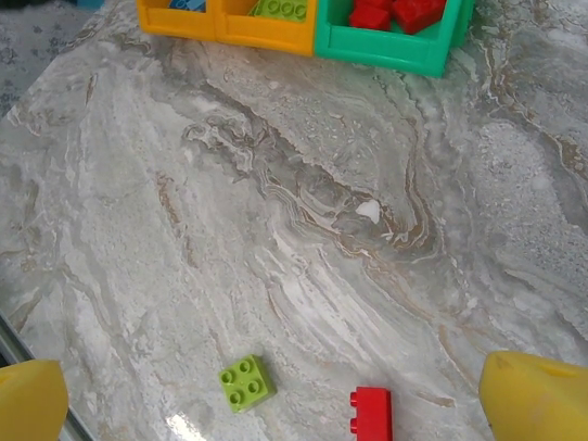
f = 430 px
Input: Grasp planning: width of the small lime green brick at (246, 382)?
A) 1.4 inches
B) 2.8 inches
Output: A
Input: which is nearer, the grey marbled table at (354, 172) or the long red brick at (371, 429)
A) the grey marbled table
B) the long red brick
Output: B
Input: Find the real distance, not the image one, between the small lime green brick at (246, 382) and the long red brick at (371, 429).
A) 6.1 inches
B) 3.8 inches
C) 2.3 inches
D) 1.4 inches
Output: B
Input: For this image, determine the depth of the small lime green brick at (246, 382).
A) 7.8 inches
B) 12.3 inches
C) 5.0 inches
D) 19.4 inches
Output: B
